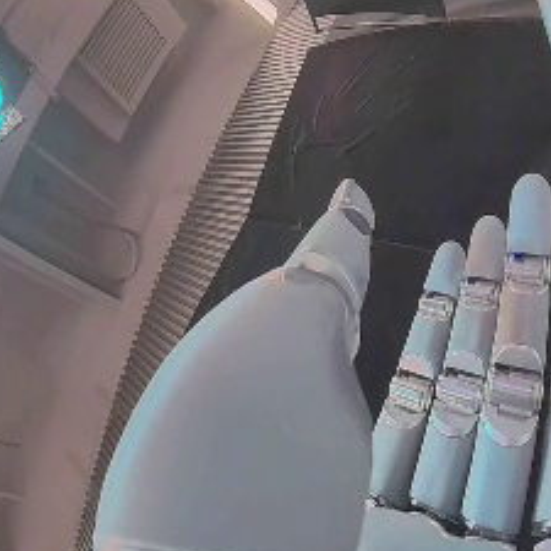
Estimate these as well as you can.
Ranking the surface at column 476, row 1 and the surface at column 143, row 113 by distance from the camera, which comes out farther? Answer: surface at column 143, row 113
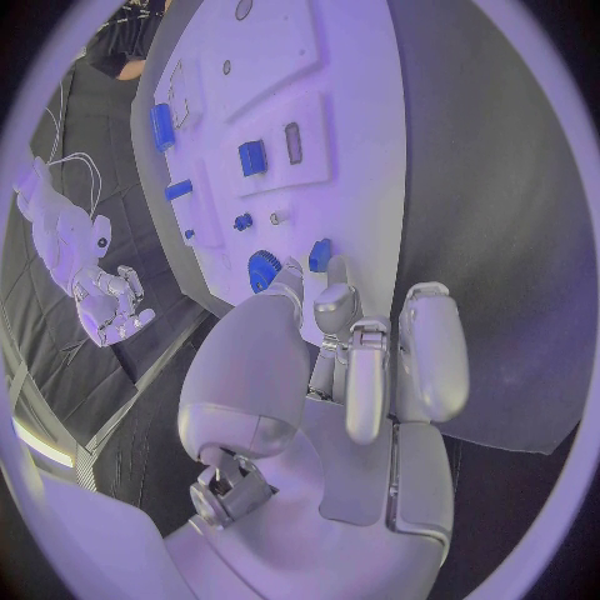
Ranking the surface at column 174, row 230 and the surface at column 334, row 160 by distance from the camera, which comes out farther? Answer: surface at column 174, row 230
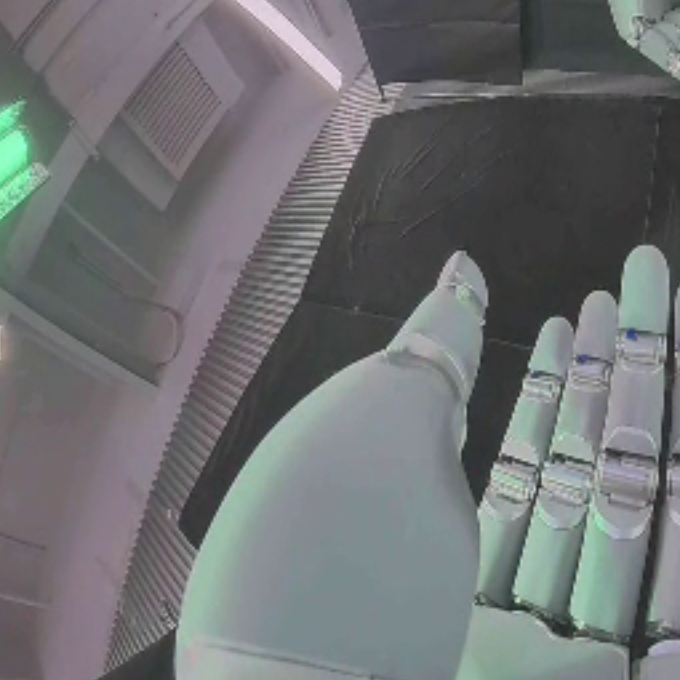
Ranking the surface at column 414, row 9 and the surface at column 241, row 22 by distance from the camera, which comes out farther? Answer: surface at column 241, row 22
